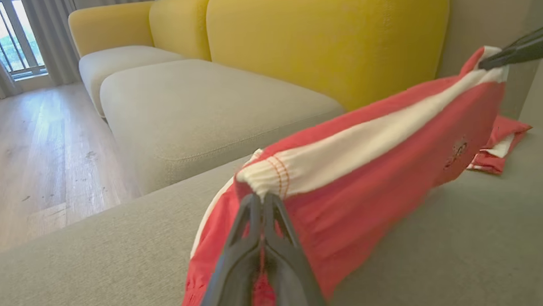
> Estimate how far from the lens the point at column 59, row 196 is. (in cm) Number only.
106.4
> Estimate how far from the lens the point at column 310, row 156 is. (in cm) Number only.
12.0
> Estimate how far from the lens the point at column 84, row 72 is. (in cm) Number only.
183.9
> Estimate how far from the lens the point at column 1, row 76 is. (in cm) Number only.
258.6
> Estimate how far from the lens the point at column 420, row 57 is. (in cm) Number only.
83.5
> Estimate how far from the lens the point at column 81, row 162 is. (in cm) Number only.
130.1
